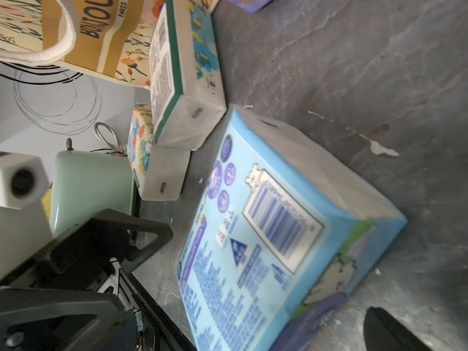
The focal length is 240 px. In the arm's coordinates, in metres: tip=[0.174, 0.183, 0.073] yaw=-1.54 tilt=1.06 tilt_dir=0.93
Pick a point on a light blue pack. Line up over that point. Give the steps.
Light blue pack: at (296, 227)
Where the gripper would land: (275, 313)
Error right in the image ≈ 0.014 m
Error up in the image ≈ 0.035 m
Image right, in the arm's axes = (cos(yaw), sin(yaw)) = (cos(-1.54), sin(-1.54)) = (0.031, -1.000)
Image up, in the arm's axes = (-sin(yaw), cos(yaw)) = (1.000, 0.031)
Move = error right · image right + error up · image up = 0.014 · (0.031, -1.000) + 0.035 · (1.000, 0.031) = (0.035, -0.013) m
Target = tip + move = (0.174, 0.183) + (0.035, -0.013) = (0.209, 0.170) m
Length of the move = √(0.035² + (-0.013)²) = 0.037 m
Already lined up (within 0.02 m)? 0.037 ≥ 0.02, so no
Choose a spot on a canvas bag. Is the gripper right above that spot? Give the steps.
Canvas bag: at (76, 19)
Where the gripper would land: (275, 313)
Error right in the image ≈ -0.196 m
Error up in the image ≈ 0.215 m
Image right, in the arm's axes = (cos(yaw), sin(yaw)) = (cos(-1.54), sin(-1.54)) = (0.031, -1.000)
Image up, in the arm's axes = (-sin(yaw), cos(yaw)) = (1.000, 0.031)
Move = error right · image right + error up · image up = -0.196 · (0.031, -1.000) + 0.215 · (1.000, 0.031) = (0.209, 0.203) m
Target = tip + move = (0.174, 0.183) + (0.209, 0.203) = (0.383, 0.386) m
Length of the move = √(0.209² + 0.203²) = 0.291 m
Lined up (within 0.02 m)? 0.291 ≥ 0.02, so no
